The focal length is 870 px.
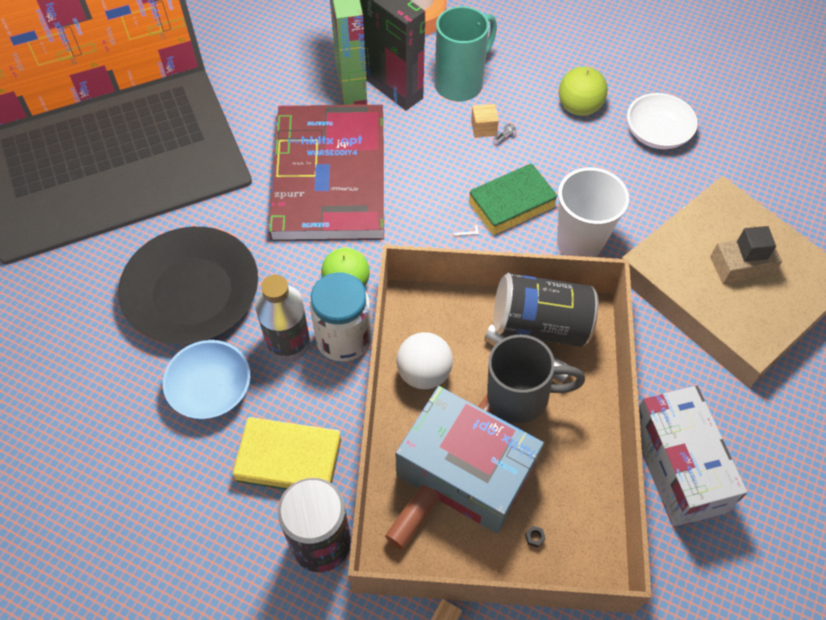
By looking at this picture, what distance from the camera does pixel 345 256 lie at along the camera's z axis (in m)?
1.08

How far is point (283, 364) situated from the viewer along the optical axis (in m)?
1.07

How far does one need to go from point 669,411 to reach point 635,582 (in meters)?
0.19

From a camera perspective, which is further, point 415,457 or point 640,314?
point 640,314

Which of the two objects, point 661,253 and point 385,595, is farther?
point 661,253

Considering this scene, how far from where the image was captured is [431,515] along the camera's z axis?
975mm

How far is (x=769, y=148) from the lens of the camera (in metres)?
1.25

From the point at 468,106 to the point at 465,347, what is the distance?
404 mm

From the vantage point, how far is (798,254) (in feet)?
3.64

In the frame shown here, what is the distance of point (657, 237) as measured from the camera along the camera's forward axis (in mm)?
1120

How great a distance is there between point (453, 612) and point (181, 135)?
75.1 cm

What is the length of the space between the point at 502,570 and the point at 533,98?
695 mm

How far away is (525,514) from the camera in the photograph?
3.203ft

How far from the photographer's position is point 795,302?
3.519 ft

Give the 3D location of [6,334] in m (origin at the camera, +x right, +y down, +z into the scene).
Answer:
(-0.507, 0.031, 1.090)

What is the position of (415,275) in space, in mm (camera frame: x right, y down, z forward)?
(4, -44, 1119)

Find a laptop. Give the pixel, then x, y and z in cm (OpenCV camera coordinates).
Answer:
(104, 121), at (-44.1, -27.0, 125.2)
